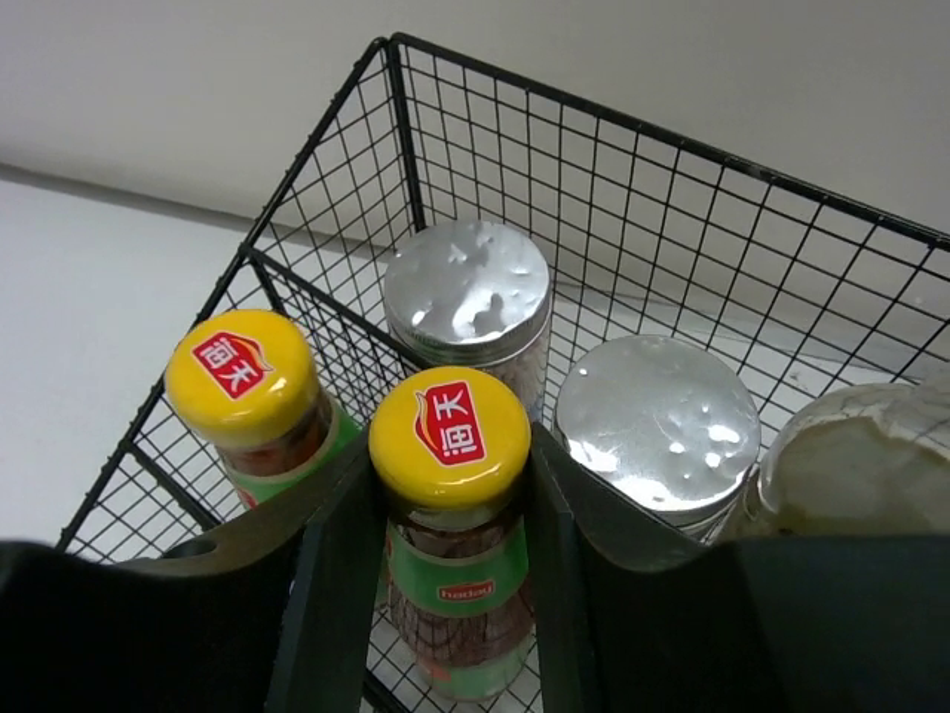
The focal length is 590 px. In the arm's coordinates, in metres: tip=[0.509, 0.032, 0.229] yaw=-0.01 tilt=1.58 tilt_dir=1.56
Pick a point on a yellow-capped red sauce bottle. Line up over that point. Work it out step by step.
Yellow-capped red sauce bottle: at (449, 427)
Spot straight below the gripper: (457, 436)
Gap right in the picture ~ 0.001 m
Gap up in the picture ~ -0.016 m
Picture right, in the arm's axes = (cos(yaw), sin(yaw)) = (cos(-0.01), sin(-0.01)) = (1.000, -0.010)
Picture up, in the arm's axes = (-sin(yaw), cos(yaw)) = (0.010, 1.000)
Move = gap right * picture right + gap up * picture up = 0.001 * (1.000, -0.010) + (-0.016) * (0.010, 1.000) = (0.001, -0.016) m
Goal = tip + move = (0.509, 0.032) + (0.001, -0.016) = (0.510, 0.016) m
Distance to move = sqrt(0.001**2 + (-0.016)**2) = 0.016 m
Lined up before moving (within 0.02 m)? 0.016 < 0.02, so yes
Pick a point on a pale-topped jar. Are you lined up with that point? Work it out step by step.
Pale-topped jar: at (869, 461)
Spot straight below the gripper: (457, 436)
Gap right in the picture ~ 0.091 m
Gap up in the picture ~ -0.018 m
Picture right, in the arm's axes = (cos(yaw), sin(yaw)) = (cos(-0.01), sin(-0.01)) = (1.000, -0.010)
Picture up, in the arm's axes = (-sin(yaw), cos(yaw)) = (0.010, 1.000)
Move = gap right * picture right + gap up * picture up = 0.091 * (1.000, -0.010) + (-0.018) * (0.010, 1.000) = (0.091, -0.019) m
Goal = tip + move = (0.509, 0.032) + (0.091, -0.019) = (0.600, 0.013) m
Distance to move = sqrt(0.091**2 + (-0.019)**2) = 0.093 m
Lined up (within 0.02 m)? 0.093 >= 0.02, so no
